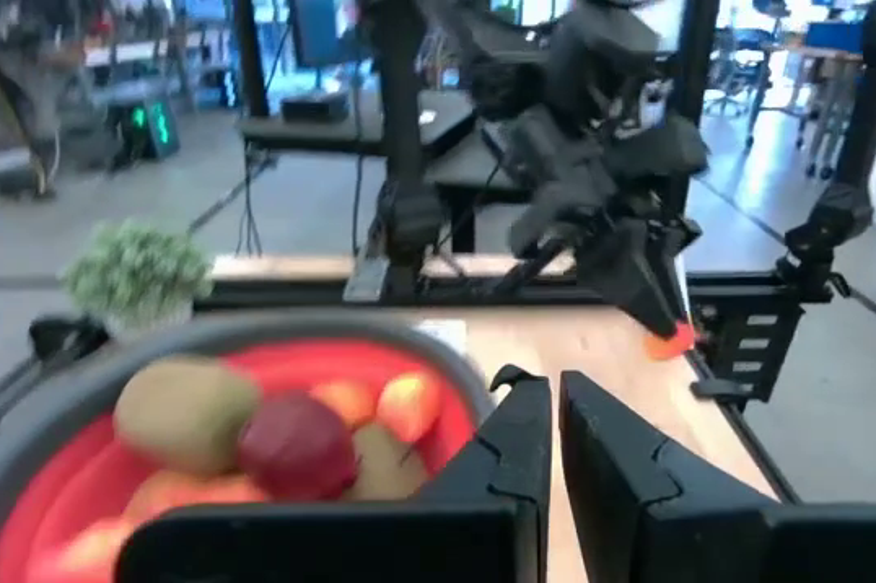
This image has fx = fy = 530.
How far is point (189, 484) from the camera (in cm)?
23.1
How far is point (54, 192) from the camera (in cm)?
384.1
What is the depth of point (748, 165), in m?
4.824
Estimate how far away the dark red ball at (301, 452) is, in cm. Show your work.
True span ≈ 5.1 cm
Edges: (250, 418), (351, 485)
Span in the image = √((351 - 250)² + (485 - 418)²) = 121 px
Depth = focal length · true span / span in the image = 530 · 5.1 / 121 = 22.3 cm
